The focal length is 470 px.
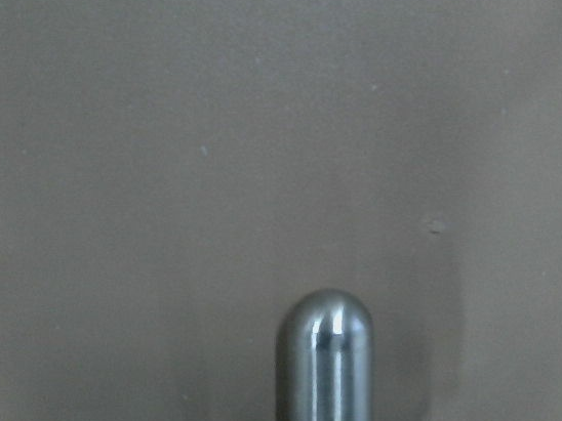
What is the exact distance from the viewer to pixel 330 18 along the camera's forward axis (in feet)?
0.440

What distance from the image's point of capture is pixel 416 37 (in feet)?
0.449

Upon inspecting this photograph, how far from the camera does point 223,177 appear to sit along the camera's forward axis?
0.138 meters

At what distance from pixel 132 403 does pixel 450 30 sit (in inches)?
5.79

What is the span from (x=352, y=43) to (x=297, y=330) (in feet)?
0.273

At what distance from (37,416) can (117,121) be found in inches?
3.70

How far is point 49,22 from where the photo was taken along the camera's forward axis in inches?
5.05

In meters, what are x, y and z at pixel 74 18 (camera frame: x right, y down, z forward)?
(-0.056, -0.052, 0.129)

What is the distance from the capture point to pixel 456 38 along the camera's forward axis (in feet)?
0.452

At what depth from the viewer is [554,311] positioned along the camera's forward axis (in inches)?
6.04

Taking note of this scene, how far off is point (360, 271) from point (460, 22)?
79 millimetres

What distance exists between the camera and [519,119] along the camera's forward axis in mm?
143

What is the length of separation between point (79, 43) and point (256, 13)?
1.93 inches

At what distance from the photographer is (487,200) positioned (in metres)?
0.146

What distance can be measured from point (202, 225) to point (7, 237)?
0.056 m

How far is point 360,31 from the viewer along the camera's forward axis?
13.5cm

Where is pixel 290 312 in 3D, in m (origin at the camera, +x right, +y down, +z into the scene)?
(0.003, 0.032, 0.145)

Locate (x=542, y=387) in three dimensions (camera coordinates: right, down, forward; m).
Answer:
(0.087, 0.060, 0.157)
